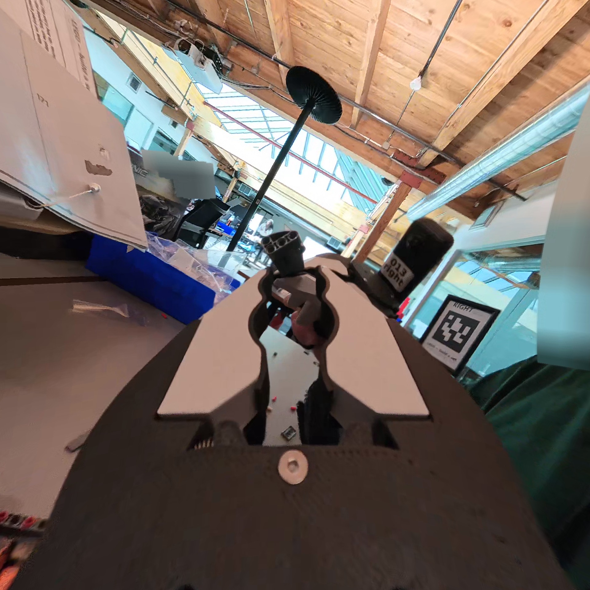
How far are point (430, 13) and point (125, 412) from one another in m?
3.612

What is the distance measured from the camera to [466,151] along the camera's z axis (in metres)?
3.510

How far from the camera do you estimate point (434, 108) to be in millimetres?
3158

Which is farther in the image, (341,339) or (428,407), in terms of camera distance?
(341,339)

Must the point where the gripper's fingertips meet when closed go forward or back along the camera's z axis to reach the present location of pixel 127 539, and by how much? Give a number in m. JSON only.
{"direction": "back", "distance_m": 0.111}

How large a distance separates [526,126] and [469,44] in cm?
117.3

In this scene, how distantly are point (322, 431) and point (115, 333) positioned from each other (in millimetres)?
350

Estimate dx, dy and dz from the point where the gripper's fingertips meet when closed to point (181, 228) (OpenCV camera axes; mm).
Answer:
(-1079, -612, 2194)

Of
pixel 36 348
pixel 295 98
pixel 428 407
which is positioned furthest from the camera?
pixel 295 98

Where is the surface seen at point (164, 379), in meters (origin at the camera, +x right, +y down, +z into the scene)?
(-0.037, 0.024, 0.071)

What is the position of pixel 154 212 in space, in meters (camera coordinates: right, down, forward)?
(-0.373, -0.218, 0.656)

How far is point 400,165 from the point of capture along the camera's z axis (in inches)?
159.98

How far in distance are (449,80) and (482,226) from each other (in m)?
1.944

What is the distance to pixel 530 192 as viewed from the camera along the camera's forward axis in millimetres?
3037

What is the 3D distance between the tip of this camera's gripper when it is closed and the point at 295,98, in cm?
195.5

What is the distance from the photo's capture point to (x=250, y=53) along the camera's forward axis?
13.491 ft

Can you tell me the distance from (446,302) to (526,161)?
3309 millimetres

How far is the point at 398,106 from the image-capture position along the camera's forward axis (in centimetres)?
345.0

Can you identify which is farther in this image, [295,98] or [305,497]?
[295,98]

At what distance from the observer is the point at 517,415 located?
305mm

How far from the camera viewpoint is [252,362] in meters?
0.076

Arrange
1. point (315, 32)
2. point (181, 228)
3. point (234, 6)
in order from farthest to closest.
point (234, 6) > point (315, 32) > point (181, 228)

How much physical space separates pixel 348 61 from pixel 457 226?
10.371 feet

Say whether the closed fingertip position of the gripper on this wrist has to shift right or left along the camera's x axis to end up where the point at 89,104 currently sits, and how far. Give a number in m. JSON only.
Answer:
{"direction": "left", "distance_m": 0.256}

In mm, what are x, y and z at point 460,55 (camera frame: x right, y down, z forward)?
(1620, -2347, 2423)

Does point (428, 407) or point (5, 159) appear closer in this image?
point (428, 407)

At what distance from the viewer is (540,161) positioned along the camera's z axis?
294.5 cm
